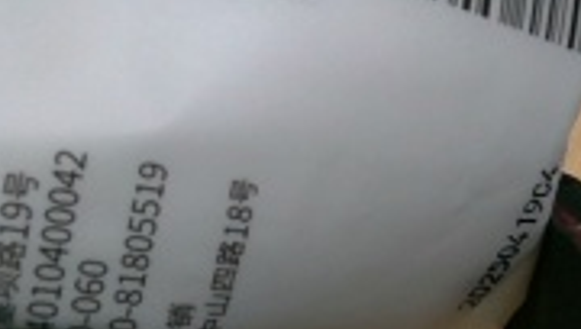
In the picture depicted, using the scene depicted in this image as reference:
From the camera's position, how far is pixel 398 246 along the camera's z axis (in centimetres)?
6.5

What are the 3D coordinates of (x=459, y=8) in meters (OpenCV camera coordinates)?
(0.015, -0.014, 0.063)

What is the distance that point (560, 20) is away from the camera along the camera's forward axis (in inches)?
2.69

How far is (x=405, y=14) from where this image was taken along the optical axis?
0.061 metres

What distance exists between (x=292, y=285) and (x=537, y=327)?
0.035m

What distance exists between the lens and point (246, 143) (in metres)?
0.058

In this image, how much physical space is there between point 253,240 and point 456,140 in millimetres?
21

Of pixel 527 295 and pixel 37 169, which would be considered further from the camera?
pixel 527 295

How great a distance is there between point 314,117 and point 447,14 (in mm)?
15

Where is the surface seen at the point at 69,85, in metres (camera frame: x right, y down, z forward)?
(-0.018, -0.006, 0.056)

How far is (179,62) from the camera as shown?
0.057 metres

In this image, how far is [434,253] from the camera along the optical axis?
0.222 ft

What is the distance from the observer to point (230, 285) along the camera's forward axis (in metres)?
0.060

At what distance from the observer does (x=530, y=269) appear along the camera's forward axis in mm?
79

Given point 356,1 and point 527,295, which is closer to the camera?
point 356,1

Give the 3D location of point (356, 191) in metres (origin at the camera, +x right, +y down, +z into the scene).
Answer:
(0.006, 0.002, 0.062)

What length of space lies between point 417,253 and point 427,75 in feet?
0.056

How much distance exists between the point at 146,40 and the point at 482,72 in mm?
30

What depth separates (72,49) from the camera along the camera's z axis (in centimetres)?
5.6

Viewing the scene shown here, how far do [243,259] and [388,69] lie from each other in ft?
0.067
